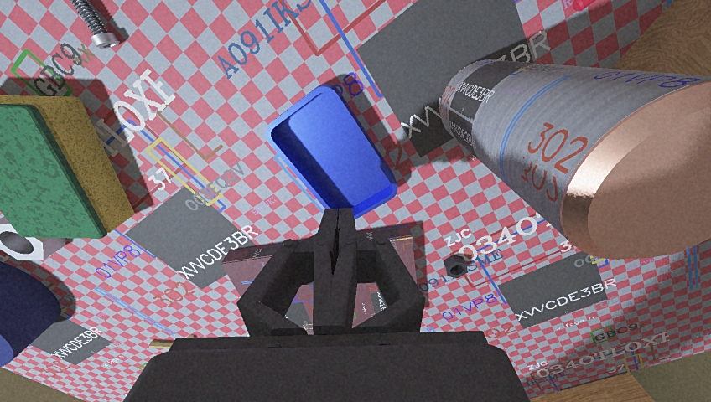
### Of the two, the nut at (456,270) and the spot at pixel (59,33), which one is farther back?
nut at (456,270)

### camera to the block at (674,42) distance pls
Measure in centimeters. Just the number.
14.5

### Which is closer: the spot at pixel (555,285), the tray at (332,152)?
tray at (332,152)

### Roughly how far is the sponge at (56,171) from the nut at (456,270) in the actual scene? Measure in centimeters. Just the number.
32.0

